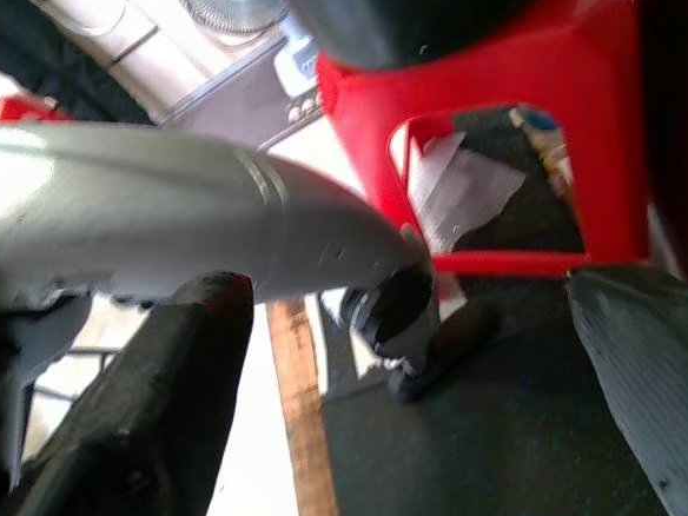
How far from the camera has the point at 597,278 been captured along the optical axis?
84mm

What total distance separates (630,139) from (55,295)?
1.478 feet

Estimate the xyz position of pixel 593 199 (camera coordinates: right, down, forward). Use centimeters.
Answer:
(24.7, -5.8, 46.8)

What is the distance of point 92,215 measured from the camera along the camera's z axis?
7.83 inches

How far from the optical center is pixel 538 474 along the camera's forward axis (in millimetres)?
608

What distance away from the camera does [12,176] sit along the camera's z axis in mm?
194

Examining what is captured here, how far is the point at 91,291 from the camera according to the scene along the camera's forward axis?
0.217 meters

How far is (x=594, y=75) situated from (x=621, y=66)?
2.5 cm

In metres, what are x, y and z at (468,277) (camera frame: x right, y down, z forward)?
(0.201, 0.031, 0.767)

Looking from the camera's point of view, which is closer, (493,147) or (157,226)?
(157,226)

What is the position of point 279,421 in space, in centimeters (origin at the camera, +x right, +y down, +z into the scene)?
(-11.2, 28.6, 83.5)

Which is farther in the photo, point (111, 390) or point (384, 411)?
point (384, 411)

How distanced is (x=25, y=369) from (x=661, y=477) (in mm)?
250

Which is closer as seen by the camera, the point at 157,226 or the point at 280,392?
the point at 157,226

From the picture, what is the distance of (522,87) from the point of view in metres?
0.381

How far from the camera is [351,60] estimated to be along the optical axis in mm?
400

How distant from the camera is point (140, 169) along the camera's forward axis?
0.700 ft

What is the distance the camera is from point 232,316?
0.083 m

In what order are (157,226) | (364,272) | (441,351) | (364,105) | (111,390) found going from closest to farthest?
(111,390)
(157,226)
(364,272)
(364,105)
(441,351)

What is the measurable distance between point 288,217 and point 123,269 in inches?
3.40

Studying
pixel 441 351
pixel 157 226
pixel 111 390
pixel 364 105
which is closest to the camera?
pixel 111 390

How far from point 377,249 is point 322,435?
1.726 ft

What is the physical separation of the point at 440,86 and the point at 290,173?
204 mm
